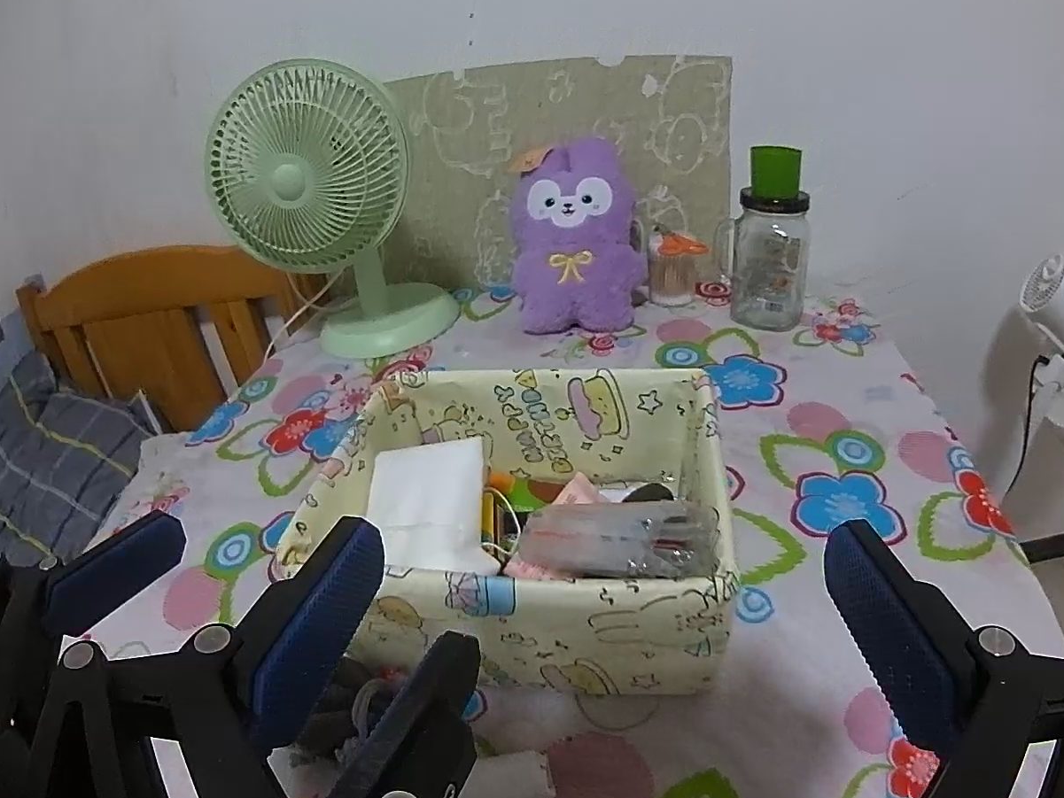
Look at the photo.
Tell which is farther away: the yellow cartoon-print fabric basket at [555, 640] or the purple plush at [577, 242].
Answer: The more distant is the purple plush.
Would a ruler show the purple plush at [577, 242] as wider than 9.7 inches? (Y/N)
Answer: N.
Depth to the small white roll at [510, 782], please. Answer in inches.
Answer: 7.3 inches.
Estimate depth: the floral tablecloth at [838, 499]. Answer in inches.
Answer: Approximately 13.5 inches.
